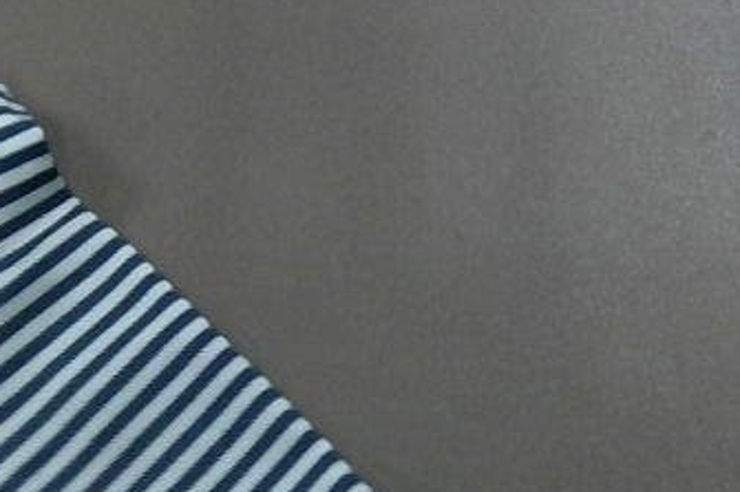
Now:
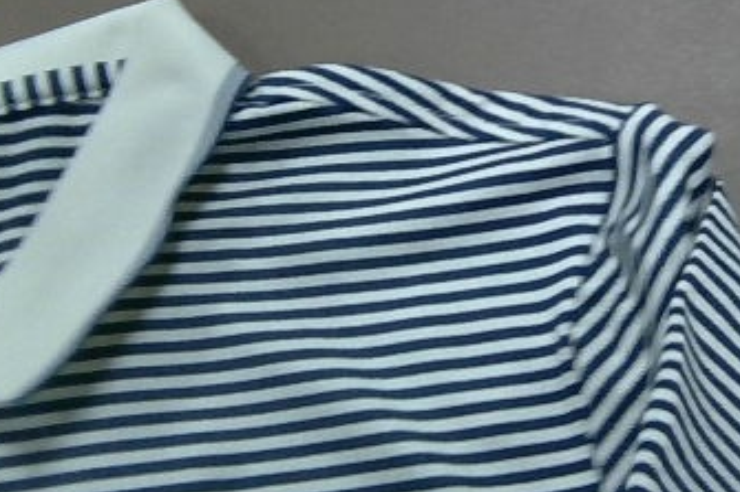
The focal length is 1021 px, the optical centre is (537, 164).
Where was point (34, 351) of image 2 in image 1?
out of view
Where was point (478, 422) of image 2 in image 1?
out of view
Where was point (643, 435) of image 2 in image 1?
out of view
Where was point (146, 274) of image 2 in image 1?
out of view
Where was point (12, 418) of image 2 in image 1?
out of view
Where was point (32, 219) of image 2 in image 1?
out of view
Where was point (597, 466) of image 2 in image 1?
out of view
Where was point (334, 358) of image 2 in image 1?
out of view
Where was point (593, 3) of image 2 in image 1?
out of view
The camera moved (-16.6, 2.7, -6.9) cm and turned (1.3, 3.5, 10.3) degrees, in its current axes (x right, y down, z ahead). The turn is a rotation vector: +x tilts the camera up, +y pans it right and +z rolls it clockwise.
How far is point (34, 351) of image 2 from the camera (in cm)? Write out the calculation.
In image 1: out of view, so can't triangulate
Depth ≈ 26.0 cm
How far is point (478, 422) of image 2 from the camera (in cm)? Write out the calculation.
In image 1: out of view, so can't triangulate
Depth ≈ 25.9 cm
